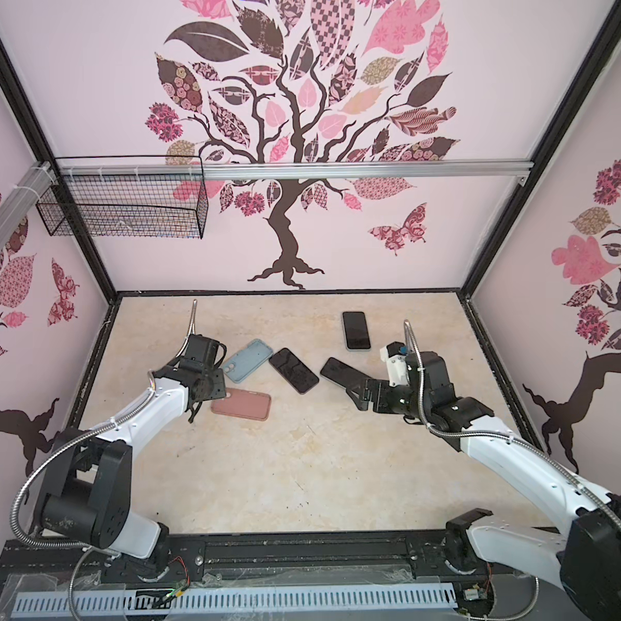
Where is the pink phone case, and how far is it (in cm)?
(356, 335), 114.0 cm
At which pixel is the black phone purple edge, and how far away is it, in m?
(301, 382), 1.001 m
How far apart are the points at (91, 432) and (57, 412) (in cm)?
61.7
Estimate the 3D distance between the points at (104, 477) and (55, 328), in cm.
67.0
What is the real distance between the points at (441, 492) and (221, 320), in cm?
74.4
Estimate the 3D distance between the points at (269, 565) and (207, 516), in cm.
16.3
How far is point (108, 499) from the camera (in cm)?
44.2
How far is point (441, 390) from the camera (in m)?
0.653
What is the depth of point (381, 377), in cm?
103.8
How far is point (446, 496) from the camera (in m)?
0.835
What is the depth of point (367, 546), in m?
0.777
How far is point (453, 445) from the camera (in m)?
0.608
